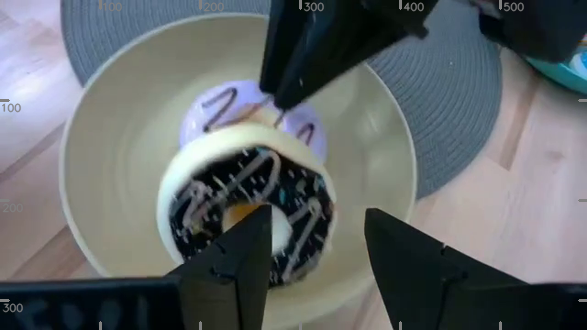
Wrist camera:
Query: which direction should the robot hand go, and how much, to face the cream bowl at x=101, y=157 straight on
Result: 0.127 metres left; 0.001 metres up.
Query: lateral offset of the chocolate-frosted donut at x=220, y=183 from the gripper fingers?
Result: 0.041 metres left.
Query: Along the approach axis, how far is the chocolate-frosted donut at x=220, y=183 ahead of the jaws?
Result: 0.016 metres.
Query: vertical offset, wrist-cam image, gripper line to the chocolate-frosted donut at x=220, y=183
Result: 0.007 metres up.
